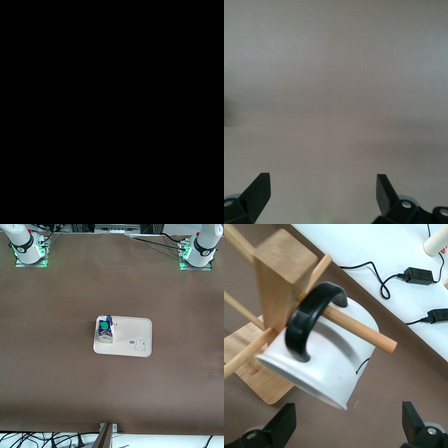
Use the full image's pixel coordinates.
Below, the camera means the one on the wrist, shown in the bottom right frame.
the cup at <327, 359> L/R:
Left.
